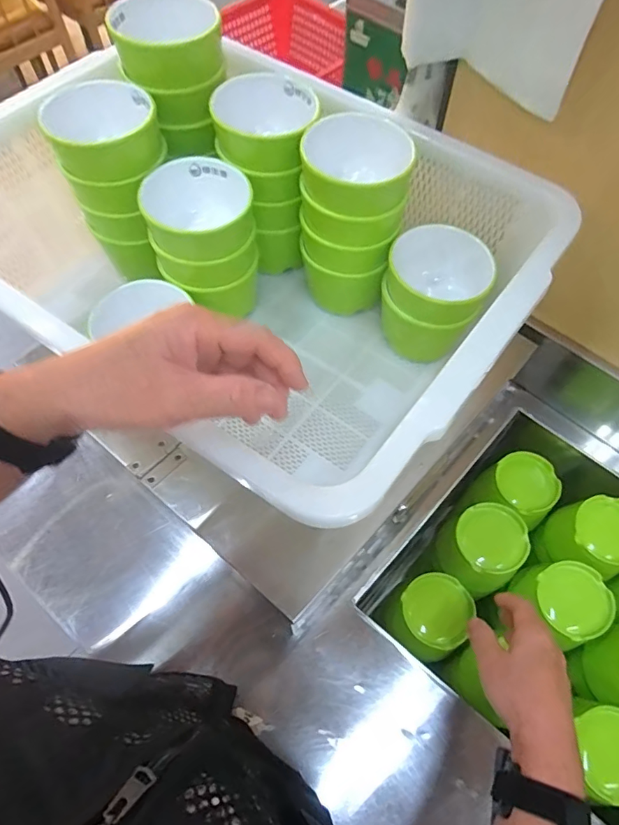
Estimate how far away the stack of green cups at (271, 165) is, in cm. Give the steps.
Opposite edges: (264, 72), (264, 273)
Actual span ≈ 22.8 cm
Apparent span = 273 - 72 = 201 px
Focal length ≈ 480 px
Distance from the camera = focal length · actual span / apparent span = 480 · 22.8 / 201 = 54.4 cm
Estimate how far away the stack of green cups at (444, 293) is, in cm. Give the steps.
Opposite edges: (432, 223), (432, 362)
Actual span ≈ 15.3 cm
Apparent span = 362 - 223 = 139 px
Distance from the camera = focal length · actual span / apparent span = 480 · 15.3 / 139 = 52.8 cm
